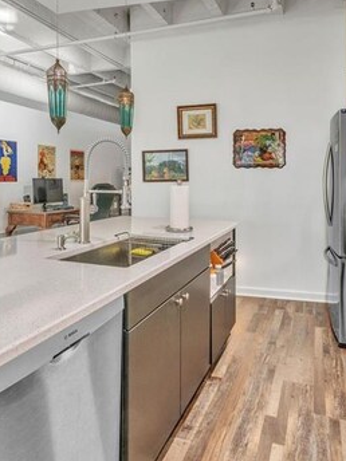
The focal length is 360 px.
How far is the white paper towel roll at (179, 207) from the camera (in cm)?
243.4
